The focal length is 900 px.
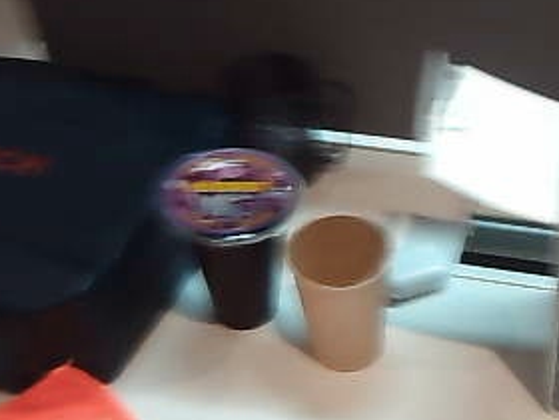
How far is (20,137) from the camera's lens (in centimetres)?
76.0

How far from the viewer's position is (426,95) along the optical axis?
2.545 ft

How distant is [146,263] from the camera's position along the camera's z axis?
0.68m

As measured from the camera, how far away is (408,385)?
62.7 centimetres

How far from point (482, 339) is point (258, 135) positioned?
25.4cm

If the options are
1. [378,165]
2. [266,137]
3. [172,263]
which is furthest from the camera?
[378,165]

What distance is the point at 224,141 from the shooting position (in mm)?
740

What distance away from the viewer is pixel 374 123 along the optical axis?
2.681ft

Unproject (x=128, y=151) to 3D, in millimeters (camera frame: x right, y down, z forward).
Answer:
(-116, -46, 732)

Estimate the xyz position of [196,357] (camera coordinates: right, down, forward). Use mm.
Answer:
(-60, 107, 672)

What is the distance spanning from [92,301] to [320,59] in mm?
302

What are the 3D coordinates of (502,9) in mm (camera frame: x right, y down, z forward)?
(173, -157, 698)

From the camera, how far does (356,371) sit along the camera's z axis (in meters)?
0.64

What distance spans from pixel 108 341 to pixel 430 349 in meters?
0.23

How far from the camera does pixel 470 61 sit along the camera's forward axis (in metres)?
0.74

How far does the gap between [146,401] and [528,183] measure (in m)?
0.31

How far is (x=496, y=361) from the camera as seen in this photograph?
63.3 cm

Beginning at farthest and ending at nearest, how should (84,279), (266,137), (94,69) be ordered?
1. (94,69)
2. (266,137)
3. (84,279)

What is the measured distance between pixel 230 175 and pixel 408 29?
207mm

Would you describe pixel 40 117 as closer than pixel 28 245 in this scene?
No

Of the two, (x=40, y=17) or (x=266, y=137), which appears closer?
(x=266, y=137)

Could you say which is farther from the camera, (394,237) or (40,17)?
(40,17)

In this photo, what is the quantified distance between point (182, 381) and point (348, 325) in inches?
5.19
